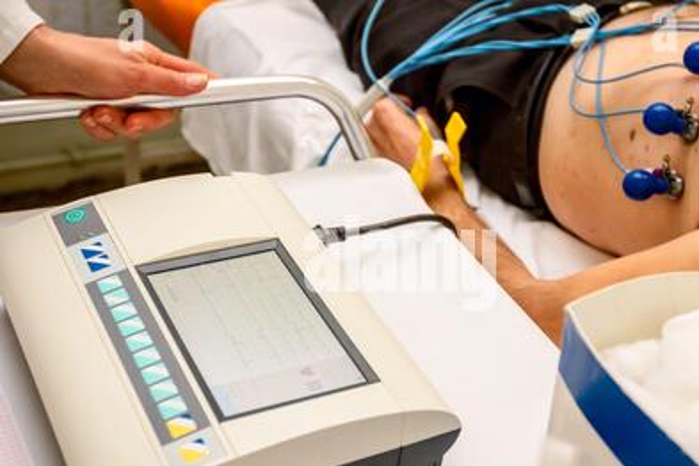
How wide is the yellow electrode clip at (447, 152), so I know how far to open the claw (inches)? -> 1.5
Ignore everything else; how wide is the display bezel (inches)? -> 4.5
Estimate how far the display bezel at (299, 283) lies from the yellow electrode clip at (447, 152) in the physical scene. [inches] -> 16.7
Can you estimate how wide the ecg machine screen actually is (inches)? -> 3.8
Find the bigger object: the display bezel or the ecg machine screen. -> display bezel
